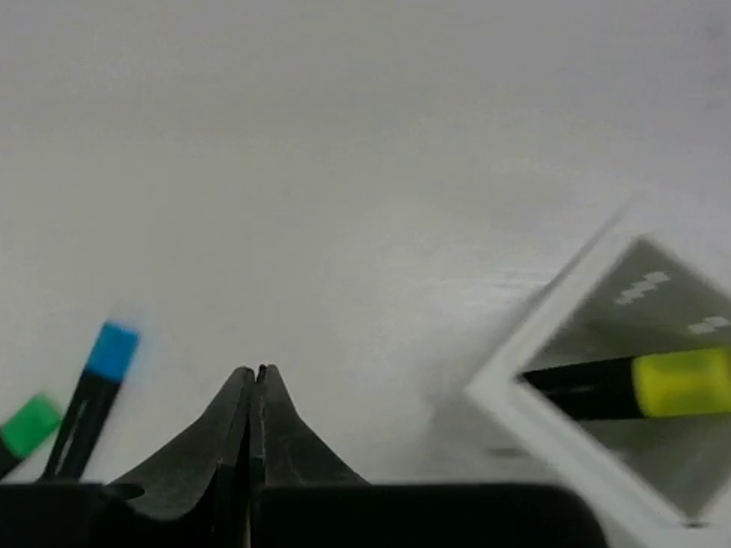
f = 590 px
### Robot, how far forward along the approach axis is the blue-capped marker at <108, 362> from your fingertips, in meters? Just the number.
0.13

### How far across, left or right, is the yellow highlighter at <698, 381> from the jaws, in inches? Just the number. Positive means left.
-7

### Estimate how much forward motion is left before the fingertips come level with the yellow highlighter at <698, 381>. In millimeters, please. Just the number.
44

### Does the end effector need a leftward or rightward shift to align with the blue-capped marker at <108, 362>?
left

